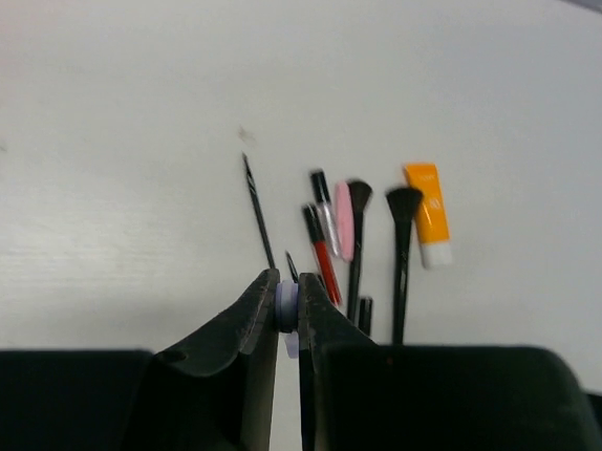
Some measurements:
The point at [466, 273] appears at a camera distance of 47.5 cm.
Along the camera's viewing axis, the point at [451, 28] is 51.7 cm out.
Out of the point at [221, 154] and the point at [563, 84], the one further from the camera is the point at [563, 84].
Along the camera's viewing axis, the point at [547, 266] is 53.4 cm out.
